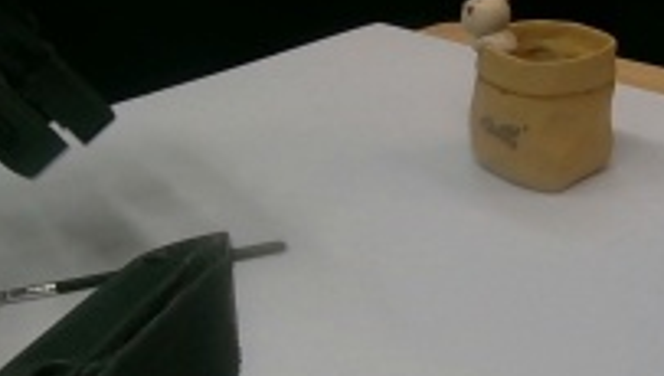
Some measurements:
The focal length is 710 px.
How far from point column 1, row 237 is point column 269, row 361?
A) 21.9 centimetres
B) 35.0 centimetres
A) 21.9 centimetres
How far from point column 430, row 145 is point column 318, row 14?
A) 43.8 centimetres
B) 72.0 centimetres
B) 72.0 centimetres
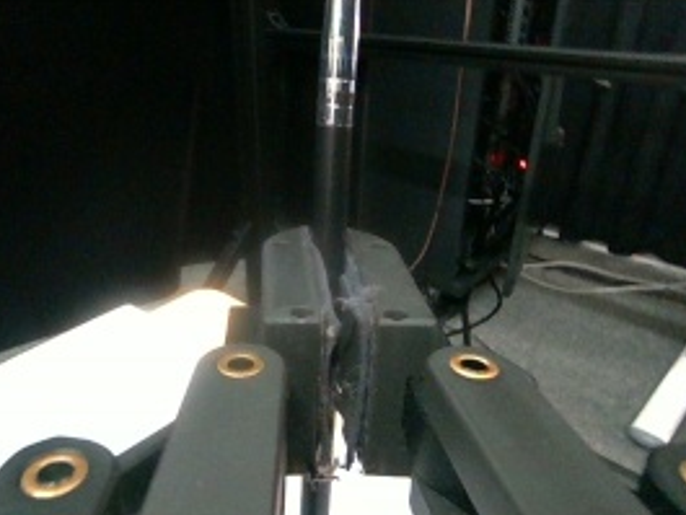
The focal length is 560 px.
How far from point column 570, row 270 is point column 519, row 337?
A) 72.0 centimetres
B) 47.6 centimetres
B) 47.6 centimetres
How far from point column 630, row 221 is point column 306, row 456?
A) 57.8 centimetres
B) 111.6 centimetres
C) 215.6 centimetres
D) 416.4 centimetres
C) 215.6 centimetres
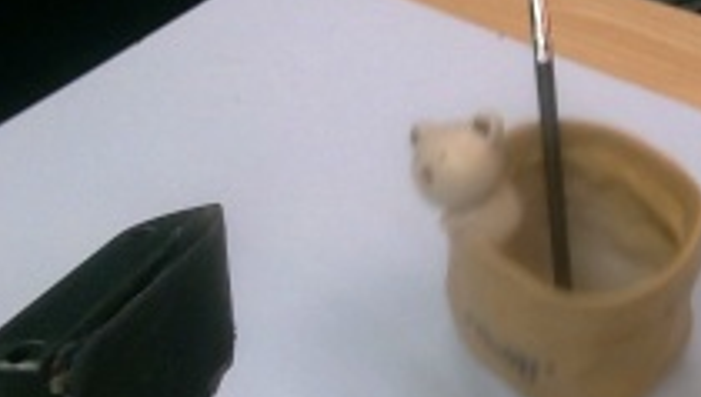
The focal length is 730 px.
How far from point column 622, row 145 is point column 562, row 251?
A) 2.3 centimetres
B) 3.9 centimetres
C) 1.3 centimetres
D) 6.8 centimetres
B) 3.9 centimetres
How far from point column 612, row 95 is point column 679, row 208?
A) 62.2 centimetres
B) 30.9 centimetres
C) 15.3 centimetres
C) 15.3 centimetres
